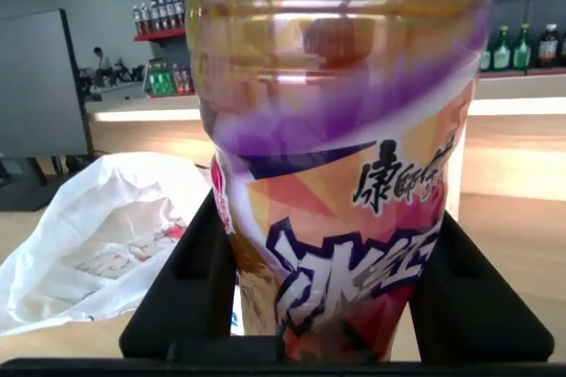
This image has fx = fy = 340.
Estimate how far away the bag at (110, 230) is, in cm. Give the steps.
Physical size ~ 31.0 cm
Opposite edges: (33, 329), (169, 156)
Apparent size = sqrt((169 - 33)**2 + (329 - 156)**2) = 220 px
Depth = focal length * physical size / apparent size = 340 * 31.0 / 220 = 47.9 cm
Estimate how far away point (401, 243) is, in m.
0.076
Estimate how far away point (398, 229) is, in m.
0.074
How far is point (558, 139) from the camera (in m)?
0.478
